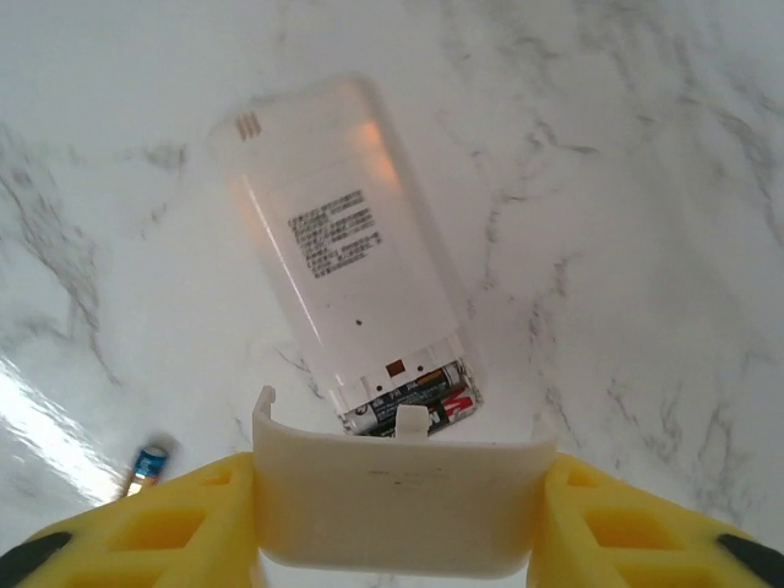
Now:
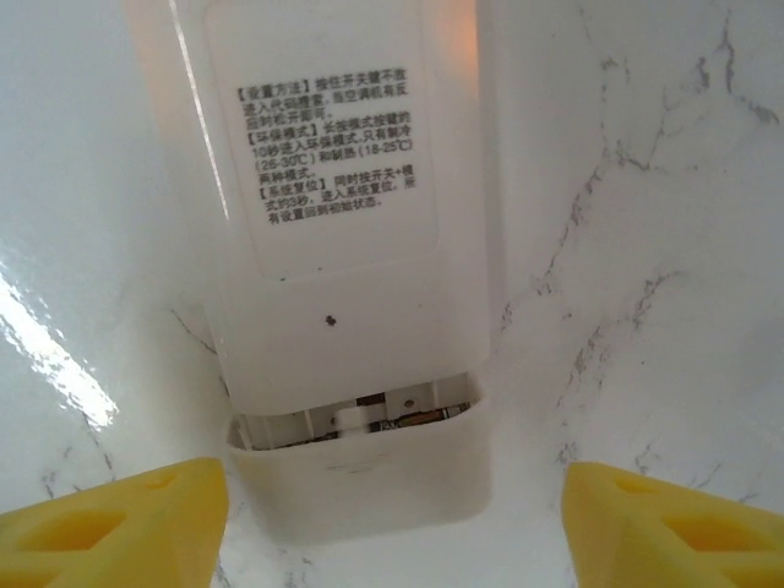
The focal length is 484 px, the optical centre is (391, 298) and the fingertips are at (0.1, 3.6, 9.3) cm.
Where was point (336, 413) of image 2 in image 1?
[379, 382]
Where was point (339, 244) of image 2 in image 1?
[352, 280]
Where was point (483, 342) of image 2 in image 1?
[450, 318]
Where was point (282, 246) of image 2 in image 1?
[324, 289]
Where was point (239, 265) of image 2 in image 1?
[305, 304]
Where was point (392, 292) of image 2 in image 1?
[387, 299]
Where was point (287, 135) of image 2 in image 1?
[314, 235]
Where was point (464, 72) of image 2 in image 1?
[391, 183]
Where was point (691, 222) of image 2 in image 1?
[568, 221]
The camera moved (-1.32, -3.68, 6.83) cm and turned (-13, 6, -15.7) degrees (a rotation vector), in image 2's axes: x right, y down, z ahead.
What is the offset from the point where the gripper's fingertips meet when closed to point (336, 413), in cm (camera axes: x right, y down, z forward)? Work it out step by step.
Same point in image 1: (379, 382)
Lens distortion: small
Corrected for the turn = (379, 382) rotated by (13, -6, 15.7) degrees = (322, 260)
Parallax in y = 260 - 413 = -153 px
Pixels from centre = 260 - 298 = -38 px
Depth = (focal length × move down - pixels from centre × move ahead) / parallax = (484 × (-3.68) - (-38) × 6.83) / (-153) = (-1781.12 - (-259.54)) / (-153) = -1521.58 / (-153) = 9.9 cm
Right of the camera = (x - centre x) × depth / focal length = (336 - 391) × 9.9 / 484 = -1.1 cm
Down from the camera = (y - centre y) × depth / focal length = (413 - 298) × 9.9 / 484 = 2.4 cm
Offset = (right, down, depth) - fingertips = (-1.1, 2.4, 9.9) - (0.1, 3.6, 9.3) = (-1.2, -1.2, 0.6) cm
Between the fingers? maybe
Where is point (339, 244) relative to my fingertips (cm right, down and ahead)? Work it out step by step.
Same point in image 1: (352, 280)
Lens distortion: small
Corrected for the turn = (352, 280) rotated by (13, -6, 15.7) degrees = (321, 150)
Parallax in y = 150 - 244 = -94 px
Pixels from centre = 150 - 298 = -148 px
Depth = (focal length × move down - pixels from centre × move ahead) / parallax = (484 × (-3.68) - (-148) × 6.83) / (-94) = (-1781.12 - (-1010.84)) / (-94) = -770.28 / (-94) = 8.2 cm
Right of the camera = (x - centre x) × depth / focal length = (339 - 391) × 8.2 / 484 = -0.9 cm
Down from the camera = (y - centre y) × depth / focal length = (244 - 298) × 8.2 / 484 = -0.9 cm
Offset = (right, down, depth) - fingertips = (-0.9, -0.9, 8.2) - (0.1, 3.6, 9.3) = (-1.0, -4.5, -1.1) cm
Between the fingers? no
